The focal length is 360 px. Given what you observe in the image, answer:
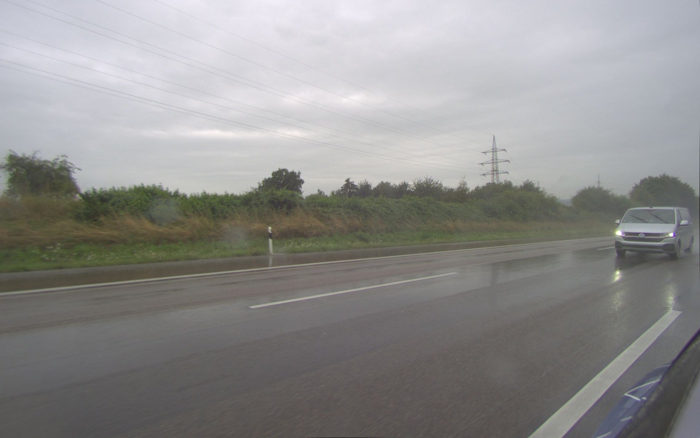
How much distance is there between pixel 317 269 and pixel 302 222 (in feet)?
32.5

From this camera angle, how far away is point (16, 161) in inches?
1780

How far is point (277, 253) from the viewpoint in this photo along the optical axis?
48.5ft

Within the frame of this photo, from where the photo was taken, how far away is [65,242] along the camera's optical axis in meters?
12.9

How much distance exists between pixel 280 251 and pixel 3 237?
9271 mm

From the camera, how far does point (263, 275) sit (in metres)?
9.02

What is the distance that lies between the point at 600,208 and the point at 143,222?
221 feet

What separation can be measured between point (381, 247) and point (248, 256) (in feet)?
24.4

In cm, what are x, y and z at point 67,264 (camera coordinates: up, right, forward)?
(-139, -808, 1054)

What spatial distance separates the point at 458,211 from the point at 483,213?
476cm

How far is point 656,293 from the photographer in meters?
7.05

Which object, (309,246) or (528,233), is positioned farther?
(528,233)

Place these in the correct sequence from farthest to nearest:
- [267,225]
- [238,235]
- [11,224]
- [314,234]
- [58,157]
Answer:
1. [58,157]
2. [314,234]
3. [267,225]
4. [238,235]
5. [11,224]

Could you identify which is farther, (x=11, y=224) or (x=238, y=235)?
(x=238, y=235)

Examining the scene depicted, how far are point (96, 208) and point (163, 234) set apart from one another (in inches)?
112

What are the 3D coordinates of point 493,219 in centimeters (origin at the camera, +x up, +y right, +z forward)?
(-47, 1435, 3508)

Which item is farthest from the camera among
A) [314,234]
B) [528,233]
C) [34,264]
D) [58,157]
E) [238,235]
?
[58,157]

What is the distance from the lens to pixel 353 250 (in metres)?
17.7

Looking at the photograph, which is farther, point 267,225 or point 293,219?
point 293,219

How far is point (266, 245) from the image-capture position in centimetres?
1710

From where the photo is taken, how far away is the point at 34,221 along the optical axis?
1362 cm

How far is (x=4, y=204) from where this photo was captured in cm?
1359

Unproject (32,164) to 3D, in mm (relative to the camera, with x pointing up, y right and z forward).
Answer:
(6333, -40768, 47123)
